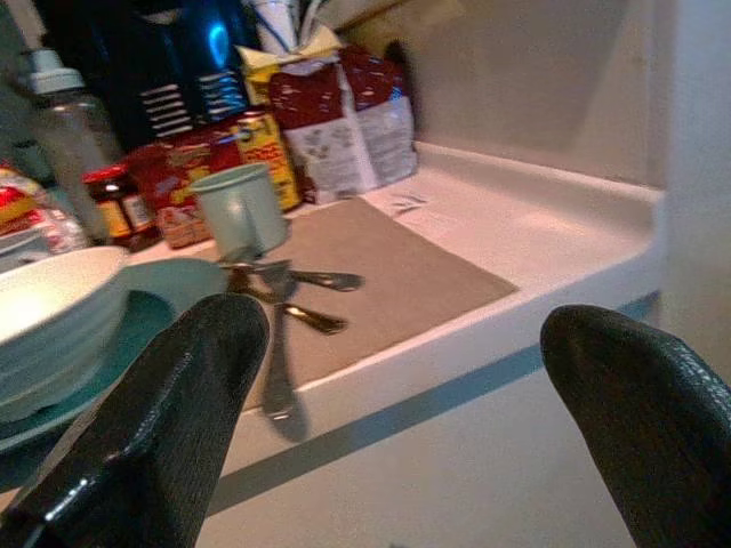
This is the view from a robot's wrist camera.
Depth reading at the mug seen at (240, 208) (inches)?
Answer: 17.5
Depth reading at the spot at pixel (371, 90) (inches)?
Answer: 21.6
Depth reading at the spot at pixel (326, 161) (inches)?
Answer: 21.9
